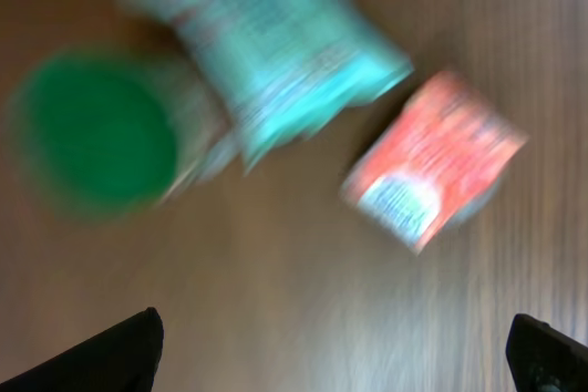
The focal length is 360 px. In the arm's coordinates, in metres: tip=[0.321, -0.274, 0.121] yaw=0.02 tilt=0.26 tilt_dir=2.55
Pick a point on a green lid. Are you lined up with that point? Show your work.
Green lid: at (98, 132)
Going straight down, the gripper lands at: (376, 211)
Gap right in the picture ~ -0.112 m
Gap up in the picture ~ 0.045 m
Picture right, in the arm's axes = (cos(yaw), sin(yaw)) = (cos(0.02), sin(0.02)) = (1.000, 0.020)
Picture up, in the arm's axes = (-sin(yaw), cos(yaw)) = (-0.020, 1.000)
Move = gap right * picture right + gap up * picture up = -0.112 * (1.000, 0.020) + 0.045 * (-0.020, 1.000) = (-0.113, 0.043) m
New position = tip + move = (0.321, -0.274) + (-0.113, 0.043) = (0.208, -0.231) m
Length of the move = sqrt((-0.113)**2 + 0.043**2) = 0.121 m
Lined up (within 0.02 m)? 0.121 >= 0.02, so no
